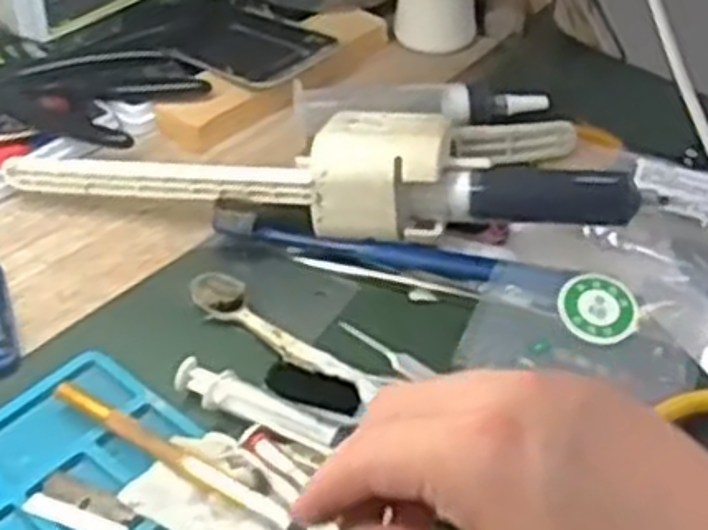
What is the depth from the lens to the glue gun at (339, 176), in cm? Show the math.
Edge pixels: (3, 176), (631, 176)
Physical size across the view ≈ 30.3 cm
Size in pixels = 631 − 3 = 628 px
Focal length ≈ 1110 px
Depth = focal length × physical size / size in pixels = 1110 × 30.3 / 628 = 53.6 cm
